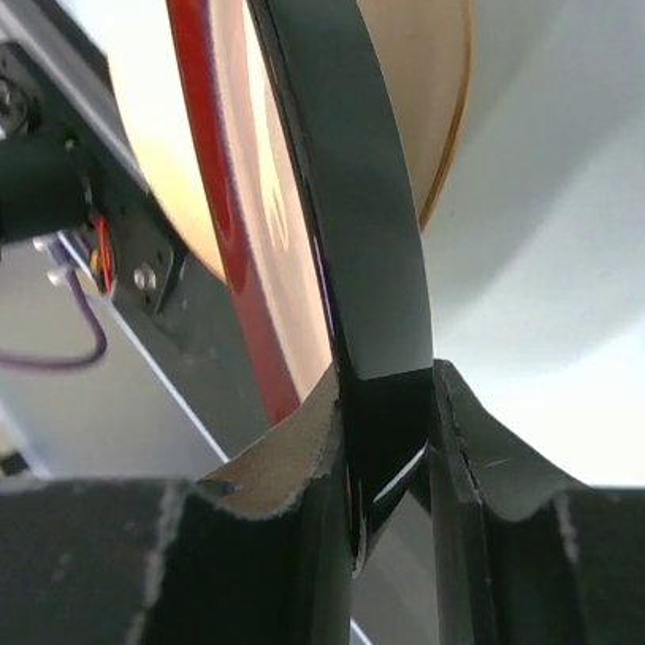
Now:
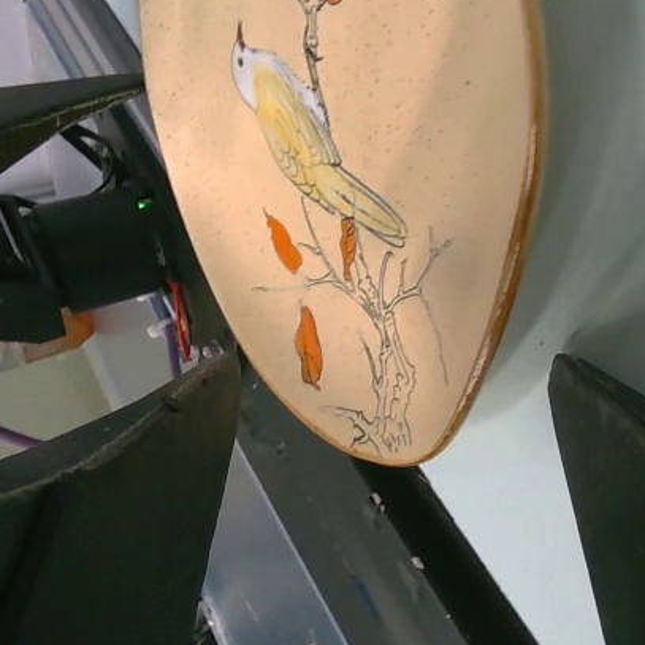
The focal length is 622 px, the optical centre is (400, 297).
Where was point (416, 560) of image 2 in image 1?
hidden
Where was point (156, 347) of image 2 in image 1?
[52, 300]
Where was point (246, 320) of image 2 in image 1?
[203, 236]
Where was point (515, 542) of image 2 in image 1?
hidden
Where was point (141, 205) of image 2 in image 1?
[68, 145]
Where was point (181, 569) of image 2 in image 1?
on the gripper
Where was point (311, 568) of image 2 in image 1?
hidden
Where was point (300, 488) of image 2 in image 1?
[233, 390]
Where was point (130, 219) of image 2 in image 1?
[59, 160]
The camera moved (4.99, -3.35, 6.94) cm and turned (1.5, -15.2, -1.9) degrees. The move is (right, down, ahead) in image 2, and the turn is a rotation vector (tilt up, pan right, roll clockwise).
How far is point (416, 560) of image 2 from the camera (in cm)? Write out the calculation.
Match in image 1: hidden, so can't triangulate
Estimated depth ~ 24.3 cm
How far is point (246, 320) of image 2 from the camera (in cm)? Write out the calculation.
Match in image 1: (203, 236)
Lens distortion: small
With the camera's turn undone = (203, 236) rotated by (-1.5, 15.2, 1.9) degrees = (376, 251)
Disparity in x = 376 - 246 = 130 px
Pixels from centre = 376 - 400 = -24 px
Depth = (focal length * move right - pixels from centre * move ahead) / disparity = (622 * 4.99 - (-24) * 6.94) / 130 = (3103.78 - (-166.56)) / 130 = 3270.34 / 130 = 25.2 cm
